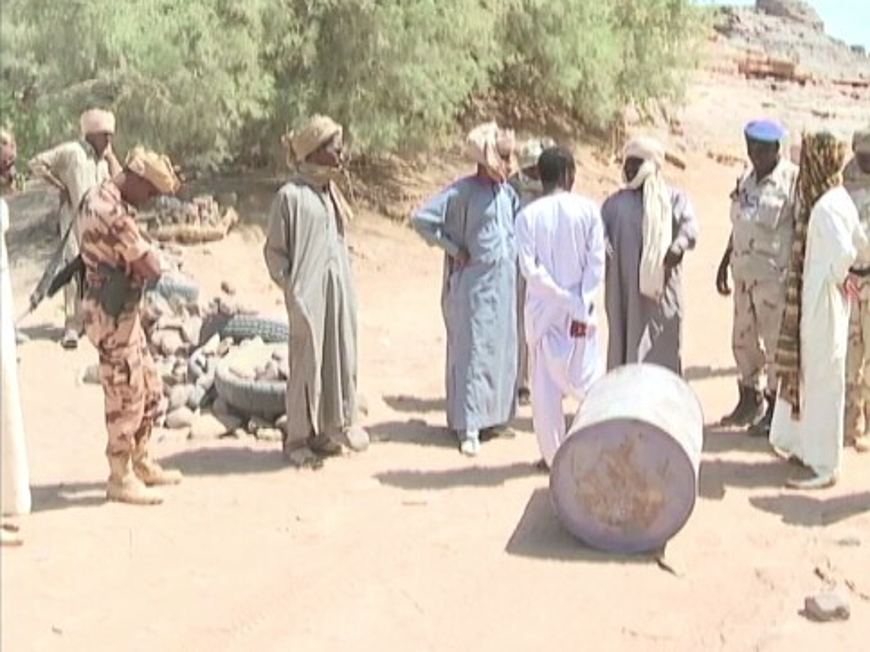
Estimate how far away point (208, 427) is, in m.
8.297
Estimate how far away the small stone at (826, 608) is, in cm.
542.6
